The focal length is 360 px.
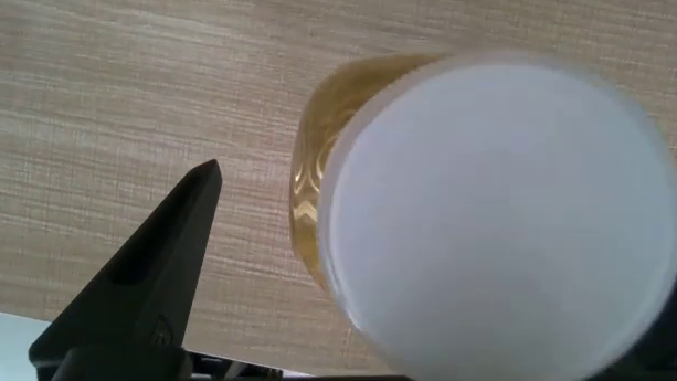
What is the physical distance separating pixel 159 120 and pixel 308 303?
0.480 feet

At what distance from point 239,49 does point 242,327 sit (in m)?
0.173

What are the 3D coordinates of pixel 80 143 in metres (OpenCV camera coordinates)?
(-0.165, -0.030, 0.225)

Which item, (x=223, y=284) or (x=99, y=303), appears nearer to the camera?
(x=99, y=303)

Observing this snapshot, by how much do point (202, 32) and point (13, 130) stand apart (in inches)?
5.53

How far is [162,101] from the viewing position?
0.721 ft

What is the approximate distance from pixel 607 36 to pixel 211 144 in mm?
236

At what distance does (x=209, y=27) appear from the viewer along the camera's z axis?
0.705 ft

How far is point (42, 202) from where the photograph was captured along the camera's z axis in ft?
0.752

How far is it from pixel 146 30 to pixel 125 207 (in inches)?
4.36

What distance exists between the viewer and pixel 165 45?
0.217 meters

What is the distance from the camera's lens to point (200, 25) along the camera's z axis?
0.215 m

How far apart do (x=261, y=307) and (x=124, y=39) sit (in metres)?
0.187

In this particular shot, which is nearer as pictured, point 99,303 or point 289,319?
point 99,303

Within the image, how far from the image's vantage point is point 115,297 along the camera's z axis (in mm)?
73

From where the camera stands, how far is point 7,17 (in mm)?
223

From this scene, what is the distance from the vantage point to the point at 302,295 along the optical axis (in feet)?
0.734

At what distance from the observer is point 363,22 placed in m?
0.209

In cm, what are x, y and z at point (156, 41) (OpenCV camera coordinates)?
(-11.2, -9.1, 21.8)

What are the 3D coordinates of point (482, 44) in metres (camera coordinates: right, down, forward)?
(0.082, -0.083, 0.206)

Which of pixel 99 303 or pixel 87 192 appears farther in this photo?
pixel 87 192
